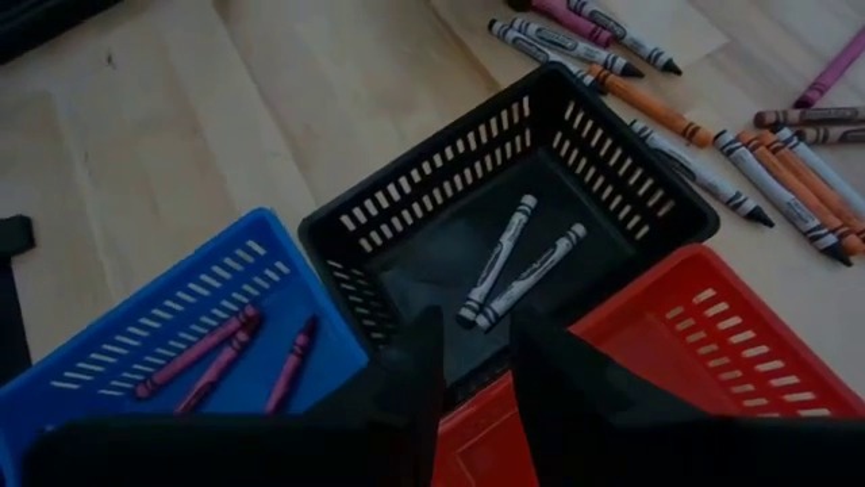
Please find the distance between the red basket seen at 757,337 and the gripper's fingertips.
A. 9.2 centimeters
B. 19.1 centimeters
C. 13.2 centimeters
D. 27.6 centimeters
C
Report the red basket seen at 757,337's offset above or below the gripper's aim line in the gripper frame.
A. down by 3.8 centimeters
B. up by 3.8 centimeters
A
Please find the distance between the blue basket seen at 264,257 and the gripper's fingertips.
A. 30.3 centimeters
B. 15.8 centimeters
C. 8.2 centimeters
B
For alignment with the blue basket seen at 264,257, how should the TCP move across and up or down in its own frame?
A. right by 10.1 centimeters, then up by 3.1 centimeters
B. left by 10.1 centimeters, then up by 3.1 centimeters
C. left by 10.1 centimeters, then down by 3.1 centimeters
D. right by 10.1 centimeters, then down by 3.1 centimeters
C
